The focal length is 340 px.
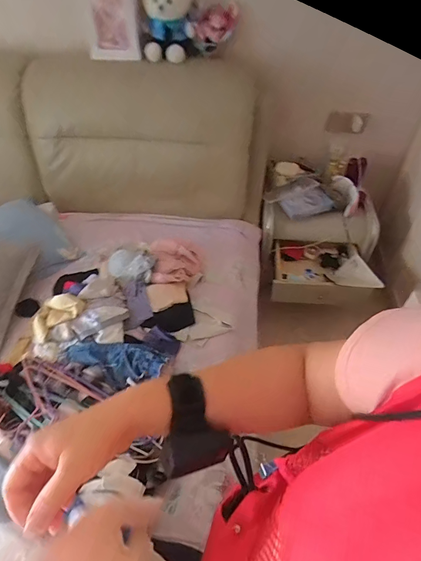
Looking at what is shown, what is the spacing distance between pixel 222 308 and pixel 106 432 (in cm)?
93.1

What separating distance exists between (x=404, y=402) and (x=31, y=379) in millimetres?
983

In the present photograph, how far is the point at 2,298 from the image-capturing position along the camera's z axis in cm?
112.8

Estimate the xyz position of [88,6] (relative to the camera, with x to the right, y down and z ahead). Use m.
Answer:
(-0.451, -1.018, 1.230)

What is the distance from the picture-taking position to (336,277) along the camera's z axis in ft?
5.073

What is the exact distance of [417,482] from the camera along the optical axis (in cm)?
20.7

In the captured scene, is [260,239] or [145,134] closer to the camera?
[145,134]

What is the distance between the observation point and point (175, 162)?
1.432m

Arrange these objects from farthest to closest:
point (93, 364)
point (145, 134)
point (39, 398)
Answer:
point (145, 134), point (93, 364), point (39, 398)

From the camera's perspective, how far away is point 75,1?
1.216 meters

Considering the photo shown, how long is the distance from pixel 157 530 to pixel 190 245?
90.3cm

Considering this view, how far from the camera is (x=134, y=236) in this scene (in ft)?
5.126

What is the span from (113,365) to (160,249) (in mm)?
495

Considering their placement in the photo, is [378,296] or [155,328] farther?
[378,296]

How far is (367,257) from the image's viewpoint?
1.721 metres

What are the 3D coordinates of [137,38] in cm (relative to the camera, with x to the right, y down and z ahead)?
(-28.2, -93.2, 127.8)

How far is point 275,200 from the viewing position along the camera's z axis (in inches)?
59.27

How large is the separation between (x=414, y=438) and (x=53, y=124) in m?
1.552

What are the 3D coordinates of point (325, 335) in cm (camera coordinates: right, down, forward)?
(54.9, 26.2, 163.8)

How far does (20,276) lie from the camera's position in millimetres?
1148

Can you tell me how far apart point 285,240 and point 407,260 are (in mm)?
546

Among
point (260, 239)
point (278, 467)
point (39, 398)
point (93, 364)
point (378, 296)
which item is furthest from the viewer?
point (260, 239)

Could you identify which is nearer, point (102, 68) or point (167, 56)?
point (102, 68)
